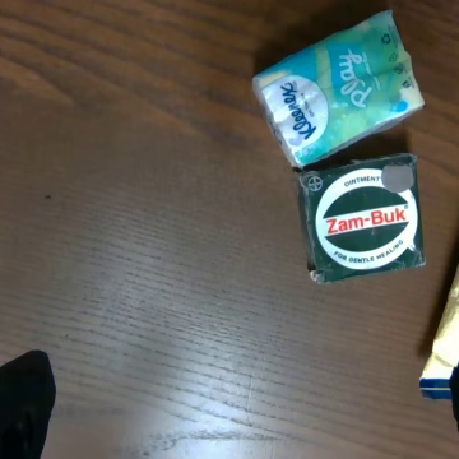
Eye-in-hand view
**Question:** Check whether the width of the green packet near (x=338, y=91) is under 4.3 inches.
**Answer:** yes

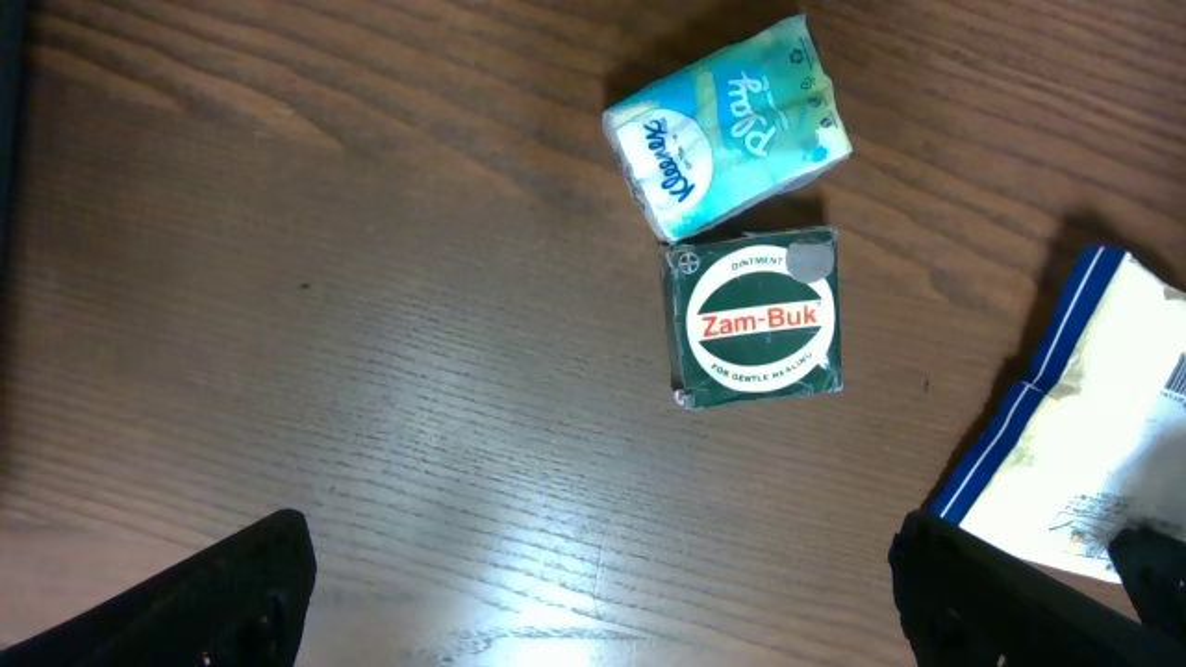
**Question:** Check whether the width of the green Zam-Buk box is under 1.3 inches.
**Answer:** no

